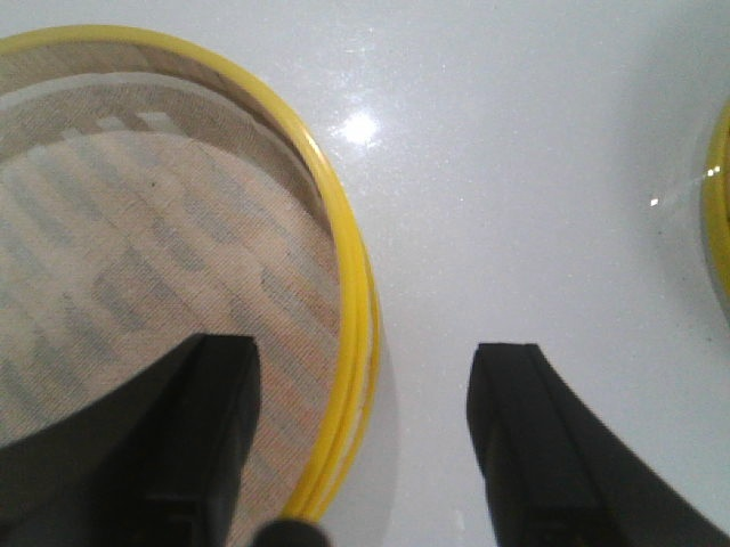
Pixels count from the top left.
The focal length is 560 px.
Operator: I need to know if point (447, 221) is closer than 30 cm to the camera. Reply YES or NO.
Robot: YES
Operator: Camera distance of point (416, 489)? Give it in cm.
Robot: The camera is separated from point (416, 489) by 21.8 cm.
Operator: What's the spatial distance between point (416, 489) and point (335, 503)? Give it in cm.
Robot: The 3D distance between point (416, 489) and point (335, 503) comes to 3.2 cm.
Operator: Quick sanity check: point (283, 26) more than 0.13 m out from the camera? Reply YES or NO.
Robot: YES
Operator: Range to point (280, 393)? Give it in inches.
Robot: The depth of point (280, 393) is 8.0 in.
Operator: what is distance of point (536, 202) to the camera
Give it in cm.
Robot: In this image, the depth of point (536, 202) is roughly 24.6 cm.
